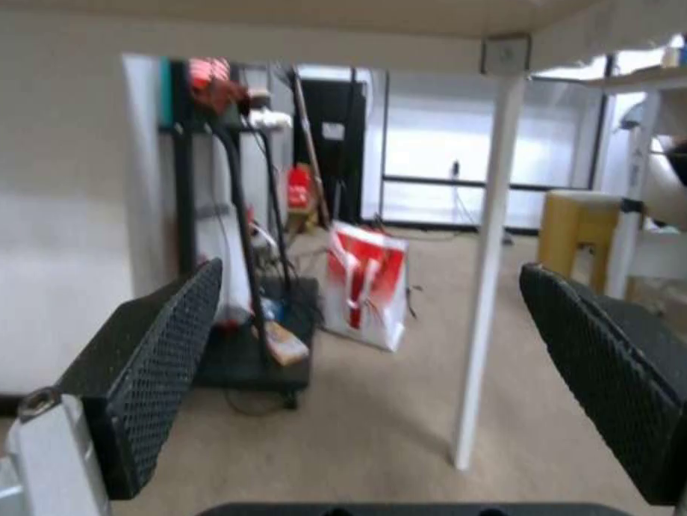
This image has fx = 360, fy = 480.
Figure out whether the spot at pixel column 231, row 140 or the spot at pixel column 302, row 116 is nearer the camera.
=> spot at pixel column 231, row 140
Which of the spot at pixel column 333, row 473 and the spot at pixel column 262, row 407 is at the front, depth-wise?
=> spot at pixel column 333, row 473
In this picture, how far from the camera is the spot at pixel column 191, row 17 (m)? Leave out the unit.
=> 0.602
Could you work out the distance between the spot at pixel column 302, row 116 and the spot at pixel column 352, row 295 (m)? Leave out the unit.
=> 1.683
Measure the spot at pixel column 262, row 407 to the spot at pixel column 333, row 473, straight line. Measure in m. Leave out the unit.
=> 0.273
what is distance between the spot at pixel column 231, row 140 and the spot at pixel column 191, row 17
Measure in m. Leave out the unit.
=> 0.347
